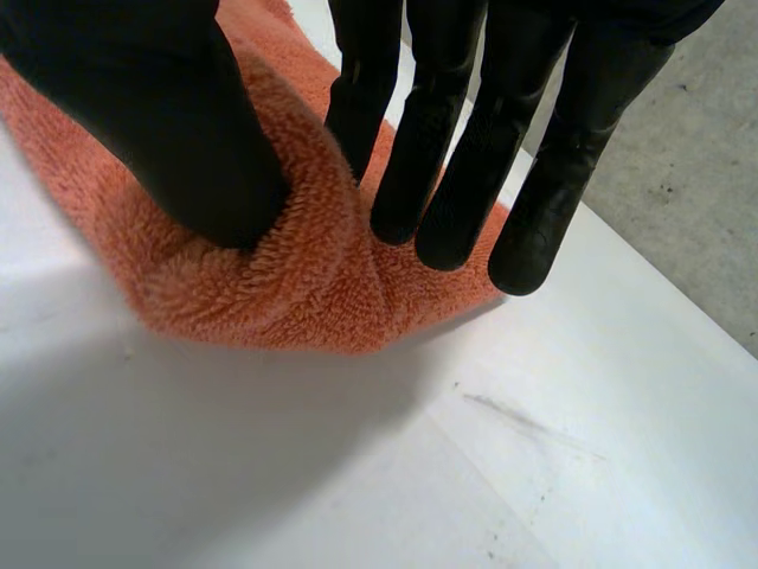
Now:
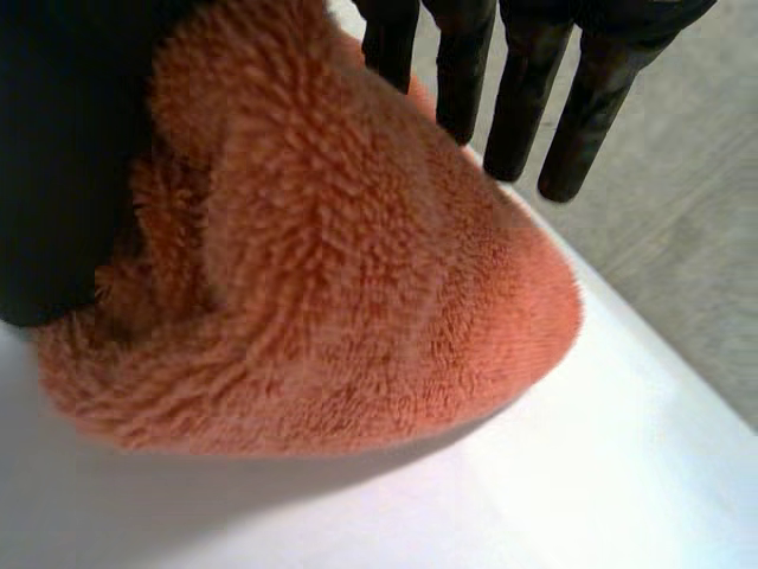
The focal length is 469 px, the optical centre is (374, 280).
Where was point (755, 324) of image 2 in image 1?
[636, 155]
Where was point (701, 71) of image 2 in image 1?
out of view
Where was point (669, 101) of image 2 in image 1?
out of view
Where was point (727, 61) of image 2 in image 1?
out of view
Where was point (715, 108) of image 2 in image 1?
out of view
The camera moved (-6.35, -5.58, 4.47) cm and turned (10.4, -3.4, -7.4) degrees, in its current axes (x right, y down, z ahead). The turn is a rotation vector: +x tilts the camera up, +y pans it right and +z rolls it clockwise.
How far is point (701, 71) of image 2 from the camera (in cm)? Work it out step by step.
Match in image 1: out of view, so can't triangulate
Depth by eye ≈ 56.4 cm
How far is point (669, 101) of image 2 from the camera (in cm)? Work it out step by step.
Match in image 1: out of view, so can't triangulate
Depth by eye ≈ 58.5 cm
